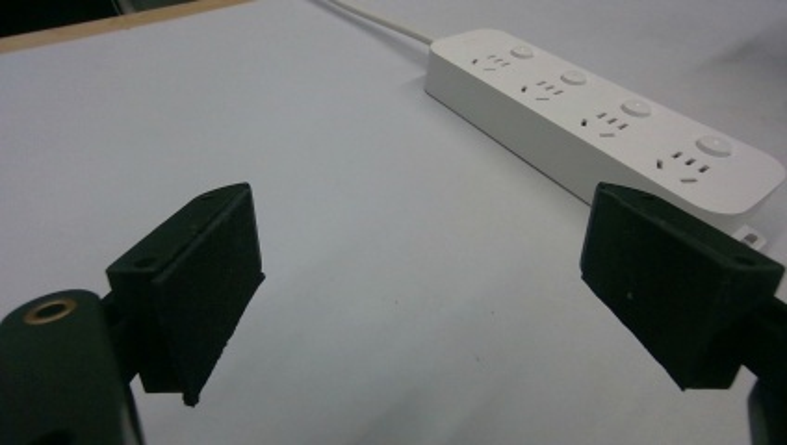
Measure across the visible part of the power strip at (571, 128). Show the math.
Physical span ≈ 19.4 cm
Endpoints: (429, 63), (749, 211)
Span in pixels = √((749 − 429)² + (211 − 63)²) = 353 px
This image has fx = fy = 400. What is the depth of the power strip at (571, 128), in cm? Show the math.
Distance = focal length × physical span / span in pixels = 400 × 19.4 / 353 = 22.0 cm
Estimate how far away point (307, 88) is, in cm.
29.4
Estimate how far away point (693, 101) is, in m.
0.295
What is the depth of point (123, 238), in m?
0.190
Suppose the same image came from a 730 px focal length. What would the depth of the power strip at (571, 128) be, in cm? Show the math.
Distance = focal length × physical span / span in pixels = 730 × 19.4 / 353 = 40.1 cm
